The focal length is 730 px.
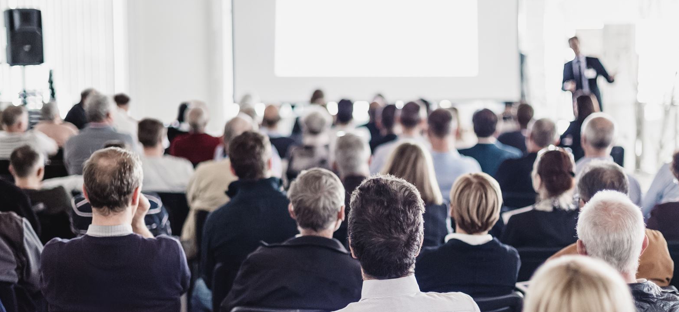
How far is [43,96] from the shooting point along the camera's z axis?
878 cm

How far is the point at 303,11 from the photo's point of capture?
29.4 ft

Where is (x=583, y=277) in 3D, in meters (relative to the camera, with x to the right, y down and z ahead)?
(0.36, 0.18, 1.07)

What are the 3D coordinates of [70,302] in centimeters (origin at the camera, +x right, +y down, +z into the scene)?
(-79, 43, 218)

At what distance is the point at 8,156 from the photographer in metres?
5.20

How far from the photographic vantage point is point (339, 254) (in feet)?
7.58

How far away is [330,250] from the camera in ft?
7.58

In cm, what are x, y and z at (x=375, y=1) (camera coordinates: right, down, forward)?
(45, -191, 902)

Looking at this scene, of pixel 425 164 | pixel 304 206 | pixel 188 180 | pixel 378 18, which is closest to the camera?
pixel 304 206

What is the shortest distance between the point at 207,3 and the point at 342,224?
7.52 m

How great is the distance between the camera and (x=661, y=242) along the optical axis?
2584mm

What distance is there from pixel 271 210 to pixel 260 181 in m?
0.14

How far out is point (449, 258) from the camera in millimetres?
2449

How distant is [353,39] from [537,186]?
243 inches

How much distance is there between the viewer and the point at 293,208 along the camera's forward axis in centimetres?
248

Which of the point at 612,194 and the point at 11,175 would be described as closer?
the point at 612,194

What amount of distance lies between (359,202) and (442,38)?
768cm

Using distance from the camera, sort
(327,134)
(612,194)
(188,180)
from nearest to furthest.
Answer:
(612,194), (188,180), (327,134)

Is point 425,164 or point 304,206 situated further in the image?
point 425,164

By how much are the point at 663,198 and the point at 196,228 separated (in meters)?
2.56

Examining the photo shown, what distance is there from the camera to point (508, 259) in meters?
2.44

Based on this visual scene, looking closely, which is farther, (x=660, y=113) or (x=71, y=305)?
(x=660, y=113)

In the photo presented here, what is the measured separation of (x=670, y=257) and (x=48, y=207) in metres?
2.83
